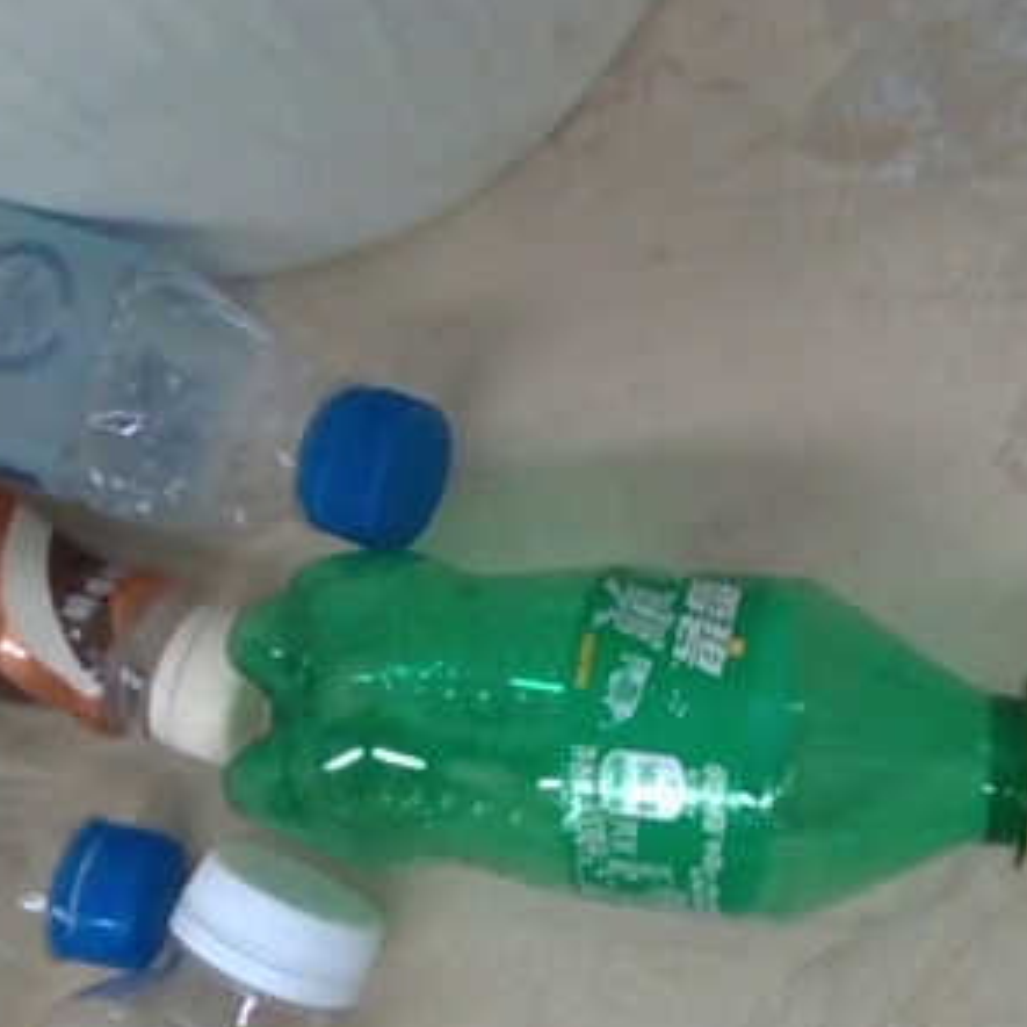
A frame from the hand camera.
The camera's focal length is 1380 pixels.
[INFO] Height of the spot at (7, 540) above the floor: 4 cm
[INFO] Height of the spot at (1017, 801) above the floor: 4 cm
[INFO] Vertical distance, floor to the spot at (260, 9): 10 cm
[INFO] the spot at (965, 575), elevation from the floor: 0 cm
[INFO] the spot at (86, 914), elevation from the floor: 3 cm
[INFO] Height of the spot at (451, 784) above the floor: 5 cm
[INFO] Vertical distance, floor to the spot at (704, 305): 0 cm
